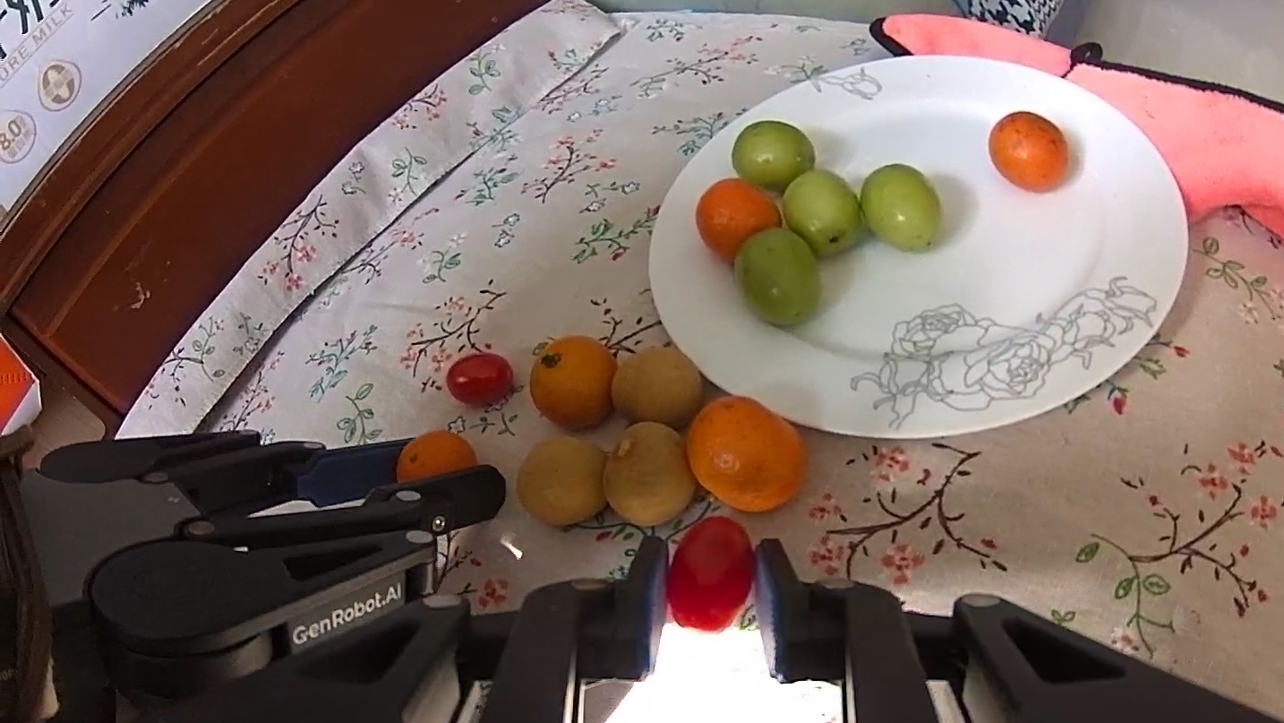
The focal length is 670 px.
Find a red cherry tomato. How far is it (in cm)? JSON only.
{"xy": [714, 564], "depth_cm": 13.3}
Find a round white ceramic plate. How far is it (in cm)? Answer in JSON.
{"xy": [1031, 297], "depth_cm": 19.9}
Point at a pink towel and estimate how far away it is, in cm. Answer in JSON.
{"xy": [1241, 165], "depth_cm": 17.5}
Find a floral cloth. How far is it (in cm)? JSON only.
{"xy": [1226, 512], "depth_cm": 15.1}
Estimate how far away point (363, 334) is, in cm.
30.2
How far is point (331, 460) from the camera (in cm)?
19.3
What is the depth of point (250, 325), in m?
0.319
